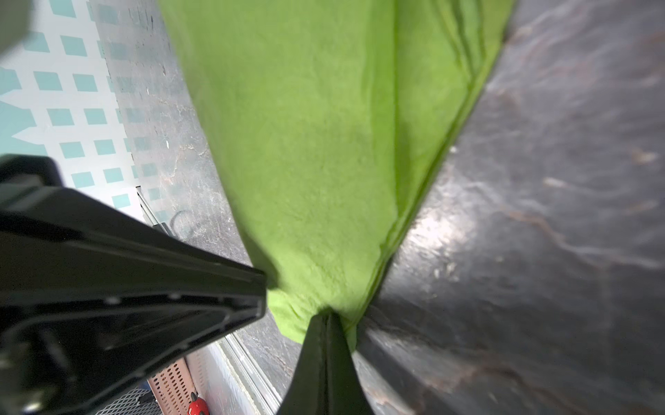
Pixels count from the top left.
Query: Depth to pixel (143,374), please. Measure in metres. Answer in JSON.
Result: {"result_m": 0.084}
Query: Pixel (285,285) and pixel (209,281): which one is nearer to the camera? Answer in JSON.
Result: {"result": "pixel (209,281)"}
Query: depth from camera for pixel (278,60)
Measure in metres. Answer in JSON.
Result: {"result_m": 0.064}
